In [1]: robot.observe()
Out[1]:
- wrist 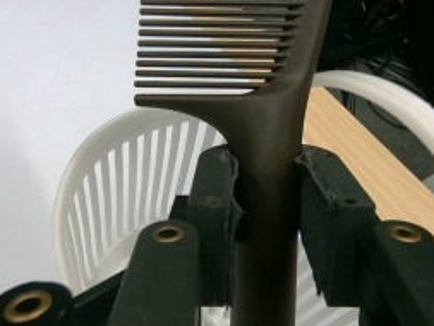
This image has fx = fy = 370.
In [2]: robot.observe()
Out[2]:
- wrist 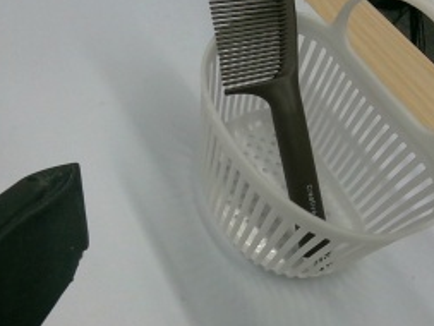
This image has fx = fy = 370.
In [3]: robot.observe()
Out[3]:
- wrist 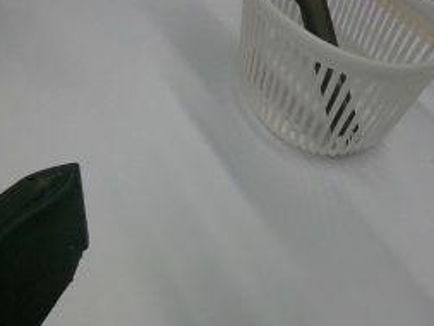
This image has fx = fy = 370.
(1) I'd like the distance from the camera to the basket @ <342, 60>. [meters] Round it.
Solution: 0.18 m
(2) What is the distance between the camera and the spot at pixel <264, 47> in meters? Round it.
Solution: 0.22 m
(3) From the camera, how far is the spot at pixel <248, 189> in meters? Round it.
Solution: 0.24 m
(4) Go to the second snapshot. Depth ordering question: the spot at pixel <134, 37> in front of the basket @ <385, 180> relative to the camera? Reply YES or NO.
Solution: NO
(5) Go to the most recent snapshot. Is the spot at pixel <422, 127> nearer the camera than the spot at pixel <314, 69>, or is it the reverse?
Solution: The spot at pixel <314, 69>
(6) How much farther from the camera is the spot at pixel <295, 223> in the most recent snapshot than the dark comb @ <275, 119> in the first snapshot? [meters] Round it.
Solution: 0.15 m
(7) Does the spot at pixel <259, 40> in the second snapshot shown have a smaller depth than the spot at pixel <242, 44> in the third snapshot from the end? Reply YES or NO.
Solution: NO
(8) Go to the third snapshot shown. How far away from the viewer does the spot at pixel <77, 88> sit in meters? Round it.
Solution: 0.29 m
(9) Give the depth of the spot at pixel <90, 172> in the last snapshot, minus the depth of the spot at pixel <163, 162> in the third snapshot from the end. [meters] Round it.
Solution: 0.07 m
